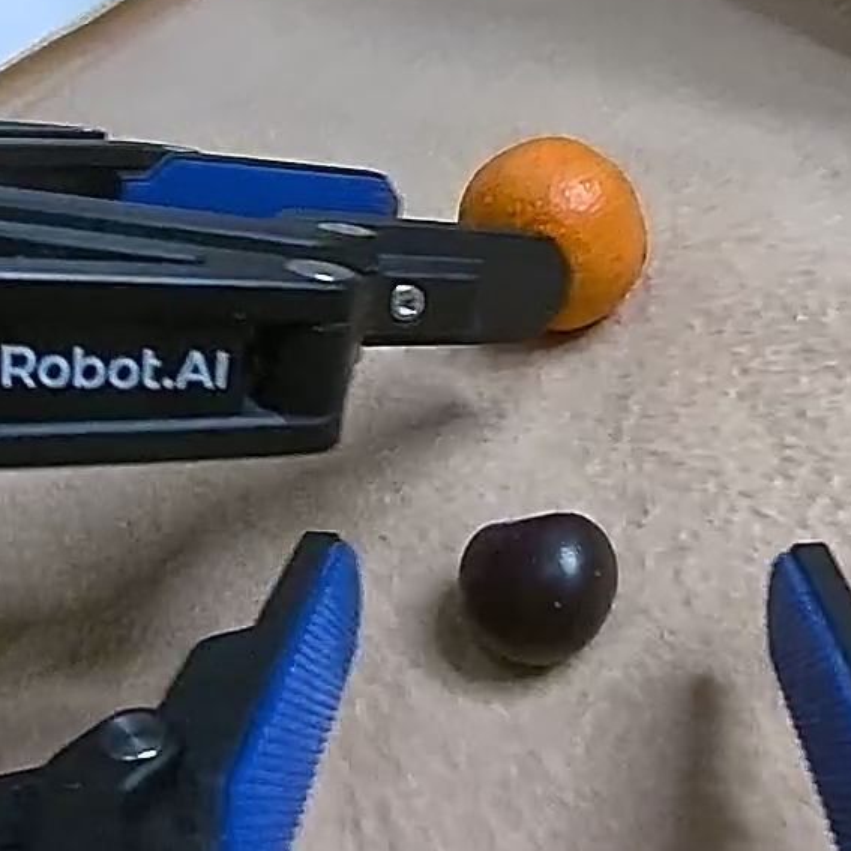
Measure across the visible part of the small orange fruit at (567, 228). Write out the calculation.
Real span: about 3.6 cm
Opposite edges: (504, 151), (623, 297)
Span in the image = sqrt((623 - 504)^2 + (297 - 151)^2) = 188 px
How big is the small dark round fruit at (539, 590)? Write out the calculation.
Real span: about 2.4 cm
Opposite edges: (464, 607), (616, 574)
Span in the image = sqrt((616 - 464)^2 + (607 - 574)^2) = 156 px
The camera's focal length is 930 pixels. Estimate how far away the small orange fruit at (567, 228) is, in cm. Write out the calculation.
Depth = focal length * real span / span in the image = 930 * 3.6 / 188 = 17.8 cm
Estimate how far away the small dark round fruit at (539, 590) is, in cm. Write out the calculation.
Depth = focal length * real span / span in the image = 930 * 2.4 / 156 = 14.3 cm
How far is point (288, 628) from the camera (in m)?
0.10
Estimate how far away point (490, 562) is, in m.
0.14
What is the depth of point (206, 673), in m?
0.09
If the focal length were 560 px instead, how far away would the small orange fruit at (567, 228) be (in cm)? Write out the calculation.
Depth = focal length * real span / span in the image = 560 * 3.6 / 188 = 10.7 cm
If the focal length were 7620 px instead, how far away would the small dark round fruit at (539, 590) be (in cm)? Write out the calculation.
Depth = focal length * real span / span in the image = 7620 * 2.4 / 156 = 117.2 cm
